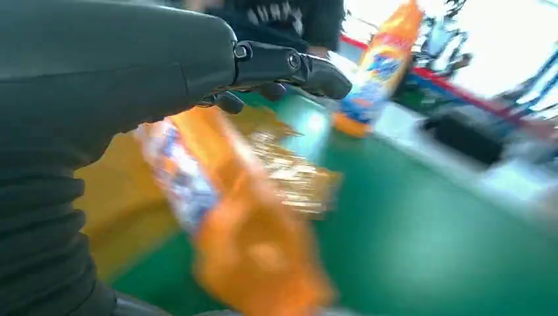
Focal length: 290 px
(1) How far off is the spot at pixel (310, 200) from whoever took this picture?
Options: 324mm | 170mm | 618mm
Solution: 324mm
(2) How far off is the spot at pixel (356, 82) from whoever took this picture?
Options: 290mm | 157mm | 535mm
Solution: 535mm
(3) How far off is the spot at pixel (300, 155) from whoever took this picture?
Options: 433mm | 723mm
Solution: 433mm
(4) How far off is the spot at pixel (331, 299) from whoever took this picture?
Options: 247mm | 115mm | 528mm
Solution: 247mm
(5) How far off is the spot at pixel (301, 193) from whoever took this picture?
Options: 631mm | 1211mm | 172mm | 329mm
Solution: 329mm
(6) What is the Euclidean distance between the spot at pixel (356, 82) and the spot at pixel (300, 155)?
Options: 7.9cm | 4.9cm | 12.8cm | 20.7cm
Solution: 20.7cm
